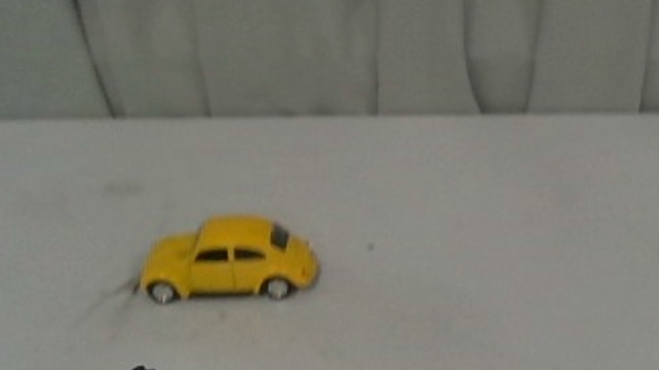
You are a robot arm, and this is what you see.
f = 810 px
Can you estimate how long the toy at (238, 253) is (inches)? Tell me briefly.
A ruler laid along the toy at (238, 253) would read about 4.2in.
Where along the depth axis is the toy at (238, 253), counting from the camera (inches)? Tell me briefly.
The estimated depth of the toy at (238, 253) from the camera is 19.4in.
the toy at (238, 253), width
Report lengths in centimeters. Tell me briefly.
The toy at (238, 253) is roughly 4.8cm across.
